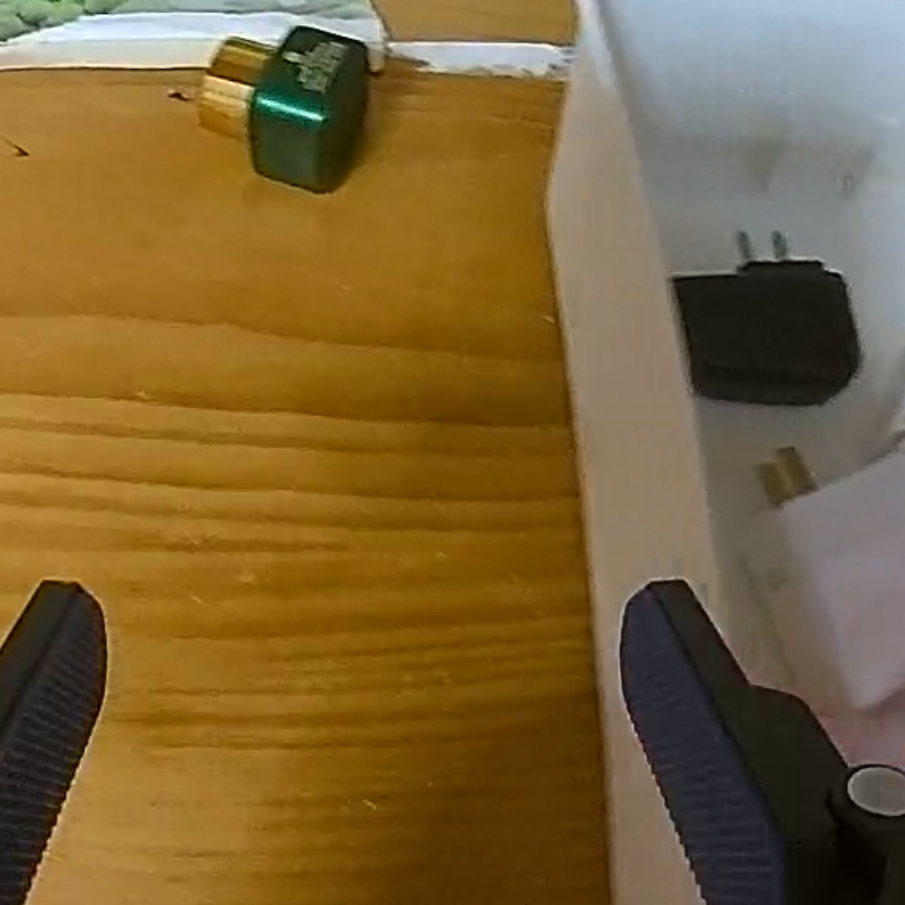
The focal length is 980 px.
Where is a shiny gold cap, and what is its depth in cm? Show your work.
Position in the image: (239, 62)
Opposite edges: (214, 132), (246, 40)
Size in the image = sqrt((246 - 214)^2 + (132 - 40)^2) = 97 px
Real size: about 3.0 cm
Depth = focal length * real size / size in the image = 980 * 3.0 / 97 = 30.3 cm
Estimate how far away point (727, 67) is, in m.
0.26
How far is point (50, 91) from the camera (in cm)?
31.3
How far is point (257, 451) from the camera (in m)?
0.26
